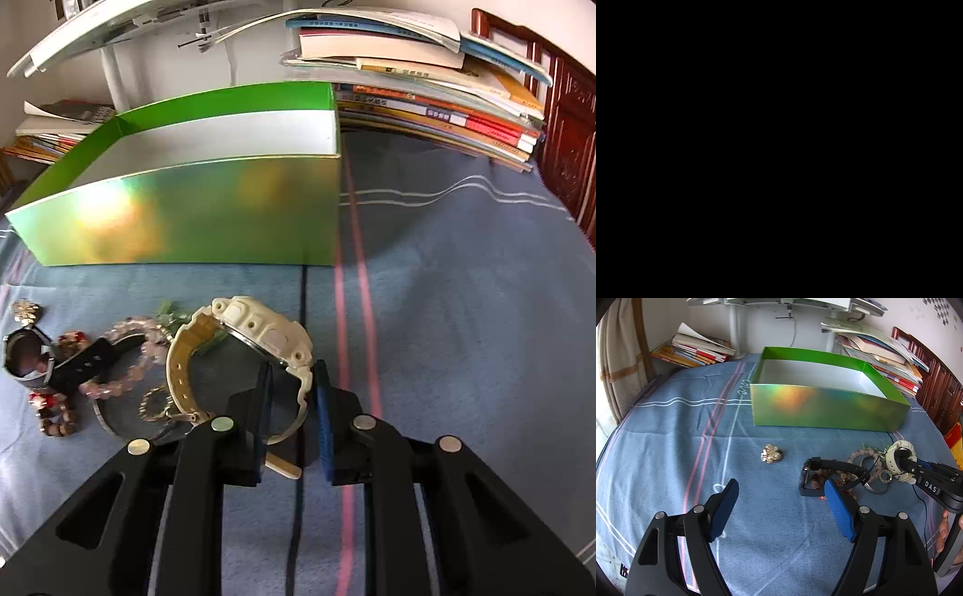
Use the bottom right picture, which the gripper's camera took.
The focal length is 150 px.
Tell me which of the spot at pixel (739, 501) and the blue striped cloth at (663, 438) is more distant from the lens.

blue striped cloth at (663, 438)

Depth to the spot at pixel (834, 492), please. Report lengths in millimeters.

93

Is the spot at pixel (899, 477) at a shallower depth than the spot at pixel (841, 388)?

yes

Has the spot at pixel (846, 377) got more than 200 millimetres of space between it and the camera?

yes

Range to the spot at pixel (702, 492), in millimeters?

152

